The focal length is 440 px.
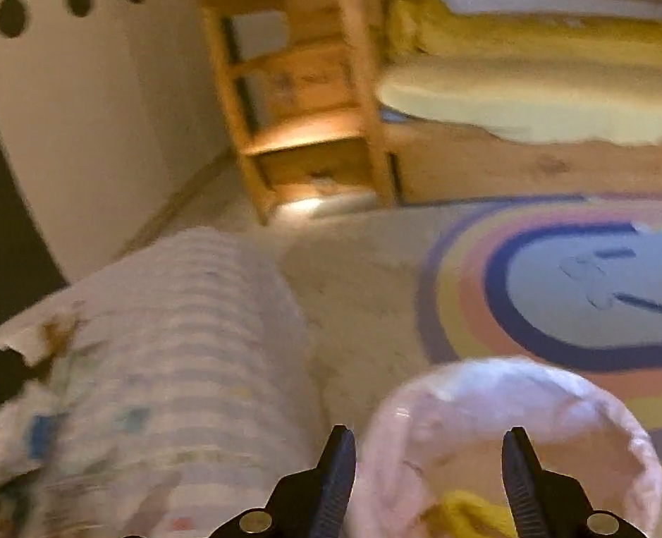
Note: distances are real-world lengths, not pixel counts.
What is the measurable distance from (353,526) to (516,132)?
3.757 feet

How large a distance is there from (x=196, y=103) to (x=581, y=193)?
192.5 cm

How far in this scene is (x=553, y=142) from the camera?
1126 millimetres

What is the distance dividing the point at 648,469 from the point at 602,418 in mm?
83

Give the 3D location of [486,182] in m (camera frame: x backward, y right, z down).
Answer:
(-1.267, 0.468, -0.276)

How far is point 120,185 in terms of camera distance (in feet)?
5.428

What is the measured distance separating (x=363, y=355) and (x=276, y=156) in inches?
36.55

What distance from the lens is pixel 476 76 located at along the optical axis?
1232 mm

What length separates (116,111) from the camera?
5.283 feet

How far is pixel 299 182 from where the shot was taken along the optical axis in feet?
5.233

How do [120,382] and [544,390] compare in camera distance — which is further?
[544,390]

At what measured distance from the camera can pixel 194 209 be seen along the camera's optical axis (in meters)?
1.966

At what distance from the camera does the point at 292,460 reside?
0.315 metres

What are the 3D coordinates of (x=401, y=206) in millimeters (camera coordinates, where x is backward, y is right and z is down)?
(-1401, 224, -204)

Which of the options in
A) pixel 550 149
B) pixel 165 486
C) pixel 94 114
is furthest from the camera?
pixel 94 114

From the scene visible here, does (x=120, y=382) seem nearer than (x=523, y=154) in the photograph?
Yes

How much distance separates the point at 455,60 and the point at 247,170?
936mm

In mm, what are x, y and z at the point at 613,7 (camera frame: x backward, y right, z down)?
(-1850, 1526, -1669)

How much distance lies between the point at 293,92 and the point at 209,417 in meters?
1.551

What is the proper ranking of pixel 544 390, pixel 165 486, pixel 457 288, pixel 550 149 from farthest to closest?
pixel 550 149 → pixel 457 288 → pixel 544 390 → pixel 165 486

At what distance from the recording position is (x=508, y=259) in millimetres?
1026

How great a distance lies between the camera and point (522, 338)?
31.32 inches

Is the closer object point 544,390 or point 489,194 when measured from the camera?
point 544,390
